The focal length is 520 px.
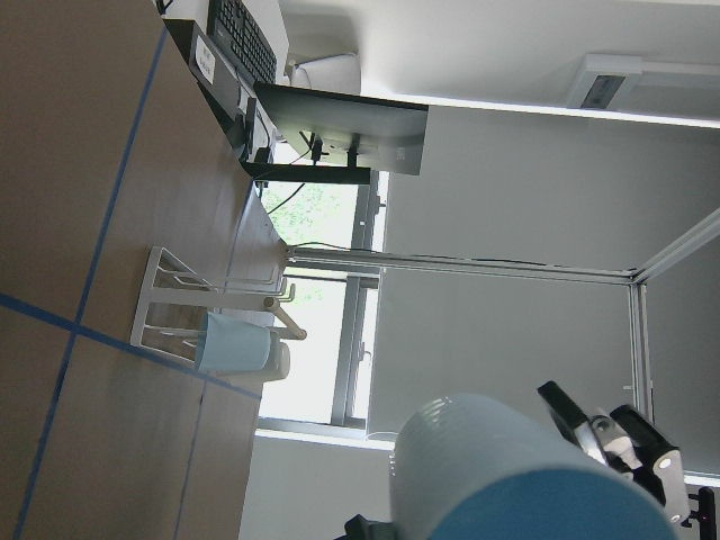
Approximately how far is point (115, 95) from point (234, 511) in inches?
36.22

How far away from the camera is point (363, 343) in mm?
2721

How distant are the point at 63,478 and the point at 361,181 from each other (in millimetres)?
828

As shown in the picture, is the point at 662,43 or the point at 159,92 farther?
the point at 662,43

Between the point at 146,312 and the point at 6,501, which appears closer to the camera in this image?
the point at 6,501

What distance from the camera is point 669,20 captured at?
6.938ft

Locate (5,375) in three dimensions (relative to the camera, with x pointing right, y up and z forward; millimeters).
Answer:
(-307, -88, 449)

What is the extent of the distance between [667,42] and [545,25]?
53.4 cm

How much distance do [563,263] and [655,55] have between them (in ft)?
3.276

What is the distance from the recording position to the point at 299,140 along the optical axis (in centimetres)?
117.7

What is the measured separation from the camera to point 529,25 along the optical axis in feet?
7.252

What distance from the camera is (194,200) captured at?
0.804 metres

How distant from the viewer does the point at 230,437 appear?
1.069 meters

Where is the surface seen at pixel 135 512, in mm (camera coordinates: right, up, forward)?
(-303, -322, 702)

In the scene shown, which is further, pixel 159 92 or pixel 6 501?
pixel 159 92

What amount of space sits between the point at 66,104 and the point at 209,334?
0.290 metres

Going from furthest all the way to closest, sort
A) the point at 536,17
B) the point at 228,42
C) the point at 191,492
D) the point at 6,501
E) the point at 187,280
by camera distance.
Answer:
the point at 536,17 → the point at 228,42 → the point at 191,492 → the point at 187,280 → the point at 6,501

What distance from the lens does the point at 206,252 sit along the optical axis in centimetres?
86.9

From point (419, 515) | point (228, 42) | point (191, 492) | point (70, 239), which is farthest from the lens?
point (228, 42)

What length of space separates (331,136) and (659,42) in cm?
186.8

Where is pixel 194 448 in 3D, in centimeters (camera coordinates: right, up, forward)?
(-28.1, -29.6, 88.4)

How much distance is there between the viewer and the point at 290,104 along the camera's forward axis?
3.192 feet

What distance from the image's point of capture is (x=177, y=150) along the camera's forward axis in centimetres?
73.0
